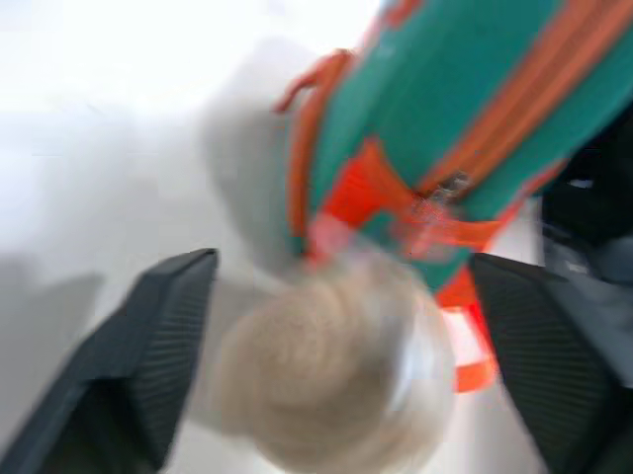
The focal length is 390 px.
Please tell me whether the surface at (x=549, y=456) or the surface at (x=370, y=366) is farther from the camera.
The surface at (x=370, y=366)
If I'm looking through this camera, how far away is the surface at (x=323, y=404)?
About 3.7 inches
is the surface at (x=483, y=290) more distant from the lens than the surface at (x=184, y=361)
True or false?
True
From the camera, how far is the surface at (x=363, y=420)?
About 3.6 inches
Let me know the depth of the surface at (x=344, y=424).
About 3.6 inches
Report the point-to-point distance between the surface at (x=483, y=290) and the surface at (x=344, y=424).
About 1.9 inches
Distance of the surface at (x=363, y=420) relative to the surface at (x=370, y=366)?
About 0.5 inches
